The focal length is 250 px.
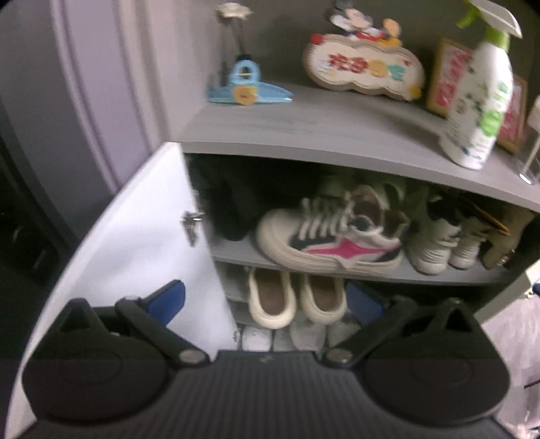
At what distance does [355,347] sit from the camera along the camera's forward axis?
0.213ft

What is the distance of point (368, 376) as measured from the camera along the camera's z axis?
5.1 centimetres

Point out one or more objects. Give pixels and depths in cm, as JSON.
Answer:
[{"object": "pink-and-white sneaker", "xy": [332, 241], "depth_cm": 37.1}]

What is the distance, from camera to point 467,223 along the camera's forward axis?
36.5 centimetres

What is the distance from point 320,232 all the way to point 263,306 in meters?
0.234

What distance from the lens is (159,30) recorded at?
7.16 inches

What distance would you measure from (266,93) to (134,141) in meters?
0.193

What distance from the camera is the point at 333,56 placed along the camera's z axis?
1.135 feet

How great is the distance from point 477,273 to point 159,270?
60.5cm

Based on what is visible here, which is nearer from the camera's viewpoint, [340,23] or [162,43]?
[162,43]

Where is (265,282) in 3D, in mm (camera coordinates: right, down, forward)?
(-10, 120, 551)

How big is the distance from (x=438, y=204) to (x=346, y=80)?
27.5 centimetres

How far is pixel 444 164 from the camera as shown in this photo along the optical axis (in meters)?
0.237

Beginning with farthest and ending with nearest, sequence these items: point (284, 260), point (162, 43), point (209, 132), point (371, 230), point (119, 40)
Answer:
point (284, 260), point (371, 230), point (209, 132), point (162, 43), point (119, 40)

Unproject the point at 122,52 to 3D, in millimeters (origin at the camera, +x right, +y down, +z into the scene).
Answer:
(-141, -168, 163)

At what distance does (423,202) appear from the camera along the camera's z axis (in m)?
0.402

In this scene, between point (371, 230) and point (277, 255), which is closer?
point (371, 230)

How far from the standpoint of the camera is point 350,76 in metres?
0.361
